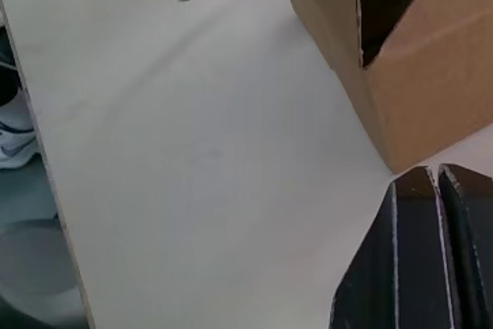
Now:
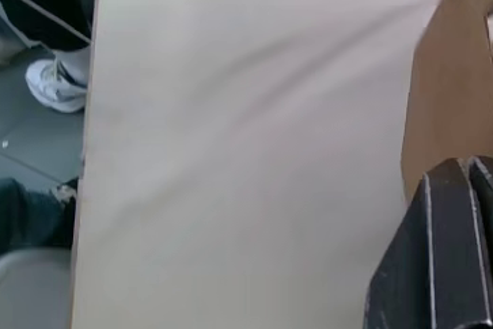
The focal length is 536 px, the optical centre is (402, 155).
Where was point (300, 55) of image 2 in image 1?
out of view
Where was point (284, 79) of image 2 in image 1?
out of view
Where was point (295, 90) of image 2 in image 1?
out of view
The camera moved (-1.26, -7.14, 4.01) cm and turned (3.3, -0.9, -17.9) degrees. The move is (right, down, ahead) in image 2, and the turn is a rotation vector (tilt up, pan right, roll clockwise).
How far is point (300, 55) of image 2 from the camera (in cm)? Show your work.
In image 1: out of view, so can't triangulate
Estimated depth ≈ 24.7 cm
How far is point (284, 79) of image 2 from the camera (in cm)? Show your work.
In image 1: out of view, so can't triangulate
Estimated depth ≈ 23.9 cm
